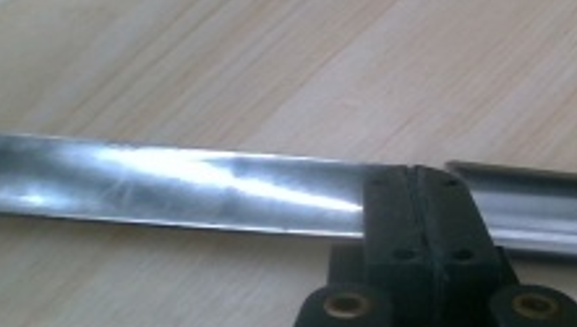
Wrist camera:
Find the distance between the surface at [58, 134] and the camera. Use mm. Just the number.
139
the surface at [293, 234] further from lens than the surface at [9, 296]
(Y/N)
N
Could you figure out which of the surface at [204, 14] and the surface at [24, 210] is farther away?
surface at [204, 14]
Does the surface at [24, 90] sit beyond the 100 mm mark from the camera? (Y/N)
Y
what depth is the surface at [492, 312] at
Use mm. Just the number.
68
